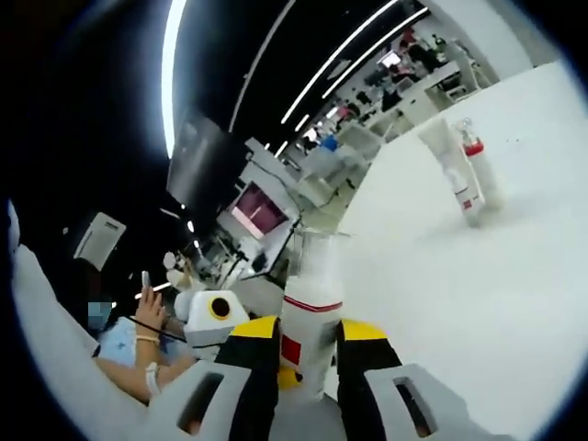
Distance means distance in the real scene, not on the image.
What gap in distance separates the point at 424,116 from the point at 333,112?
3739 millimetres

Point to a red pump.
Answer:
(473, 148)

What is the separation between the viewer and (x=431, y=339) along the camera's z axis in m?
0.202

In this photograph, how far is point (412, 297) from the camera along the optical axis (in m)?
0.287

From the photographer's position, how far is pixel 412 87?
1.978m

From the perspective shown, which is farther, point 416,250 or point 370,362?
point 416,250

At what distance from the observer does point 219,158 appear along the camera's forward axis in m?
0.636

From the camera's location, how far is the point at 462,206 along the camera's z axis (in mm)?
247

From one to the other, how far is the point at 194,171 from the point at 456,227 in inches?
36.37

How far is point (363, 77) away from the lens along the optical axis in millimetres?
3841

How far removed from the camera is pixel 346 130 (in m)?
1.748

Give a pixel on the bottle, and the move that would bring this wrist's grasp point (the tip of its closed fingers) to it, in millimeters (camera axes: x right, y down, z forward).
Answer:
(310, 308), offset (-9, -18, -39)

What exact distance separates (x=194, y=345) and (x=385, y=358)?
0.191 meters

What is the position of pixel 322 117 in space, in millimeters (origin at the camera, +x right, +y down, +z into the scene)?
(435, -3183, 4776)

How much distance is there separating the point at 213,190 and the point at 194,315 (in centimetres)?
72.0

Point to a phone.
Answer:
(145, 279)

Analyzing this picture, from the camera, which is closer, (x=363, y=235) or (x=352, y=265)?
(x=352, y=265)

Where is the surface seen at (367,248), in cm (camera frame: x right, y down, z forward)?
(16.3, 4.9, 50.5)

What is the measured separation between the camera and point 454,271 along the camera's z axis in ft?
0.803
